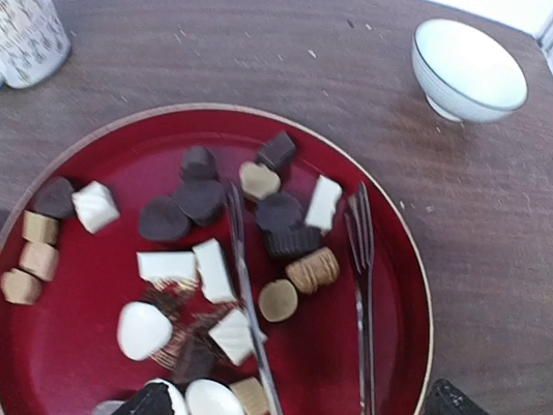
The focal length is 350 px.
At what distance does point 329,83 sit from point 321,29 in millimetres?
83

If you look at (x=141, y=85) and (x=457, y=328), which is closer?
(x=457, y=328)

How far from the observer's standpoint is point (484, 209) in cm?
25.6

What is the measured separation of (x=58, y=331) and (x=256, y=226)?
0.526ft

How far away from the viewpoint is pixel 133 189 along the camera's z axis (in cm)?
24.8

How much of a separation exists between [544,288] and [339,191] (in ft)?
0.64

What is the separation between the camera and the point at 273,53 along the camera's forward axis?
0.32 m

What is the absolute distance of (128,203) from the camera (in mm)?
244

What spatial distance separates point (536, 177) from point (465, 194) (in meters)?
0.10

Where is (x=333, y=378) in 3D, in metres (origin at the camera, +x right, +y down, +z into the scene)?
(0.035, 0.106, 0.199)

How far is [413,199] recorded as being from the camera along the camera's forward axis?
0.26 metres

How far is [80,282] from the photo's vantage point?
21.7 centimetres

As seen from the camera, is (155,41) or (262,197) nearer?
(262,197)

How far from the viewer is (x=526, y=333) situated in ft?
0.70

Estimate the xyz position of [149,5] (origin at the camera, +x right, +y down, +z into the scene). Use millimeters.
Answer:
(-153, -240, 354)

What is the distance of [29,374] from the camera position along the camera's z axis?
18.6 cm

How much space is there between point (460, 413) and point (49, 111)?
0.37 meters

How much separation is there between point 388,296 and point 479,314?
77mm

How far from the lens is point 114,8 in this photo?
0.35 m

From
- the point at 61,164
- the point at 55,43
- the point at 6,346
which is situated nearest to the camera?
the point at 6,346

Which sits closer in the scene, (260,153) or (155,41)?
(260,153)

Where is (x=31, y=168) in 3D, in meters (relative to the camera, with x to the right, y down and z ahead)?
(-0.216, -0.036, 0.258)

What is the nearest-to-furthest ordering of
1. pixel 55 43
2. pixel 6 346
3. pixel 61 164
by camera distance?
pixel 6 346 < pixel 61 164 < pixel 55 43
